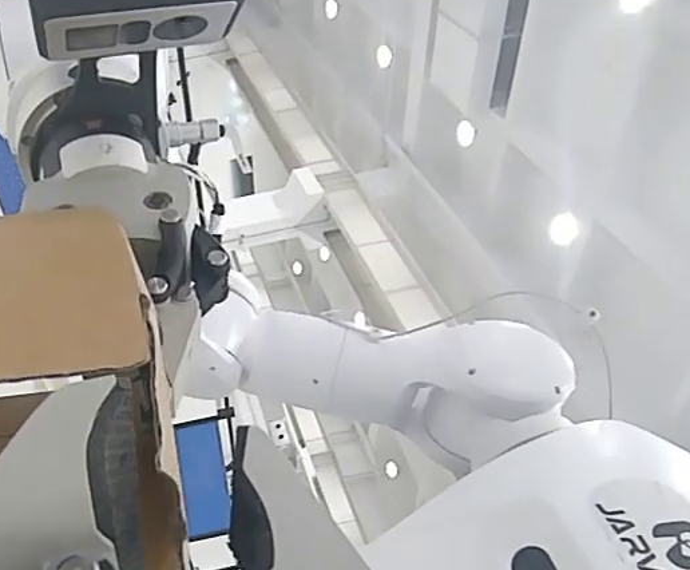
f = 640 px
[request] Please tell me the depth of the spot at column 270, row 80 as seen from the camera. In mm, please. Reply in plain English.
[reply] The distance from the camera to the spot at column 270, row 80 is 7969 mm.
[request] Please tell me the depth of the spot at column 625, row 107 as seen from the camera. In mm, please. Reply in plain English.
[reply] The distance from the camera to the spot at column 625, row 107 is 4927 mm.
[request] Please tell me the depth of the spot at column 686, row 375 as seen from the camera. In mm, please. Reply in plain English.
[reply] The distance from the camera to the spot at column 686, row 375 is 4902 mm.
[request] Please tell me the depth of the spot at column 27, row 66 as seen from the camera. In mm, please. Reply in plain English.
[reply] The distance from the camera to the spot at column 27, row 66 is 308 mm.
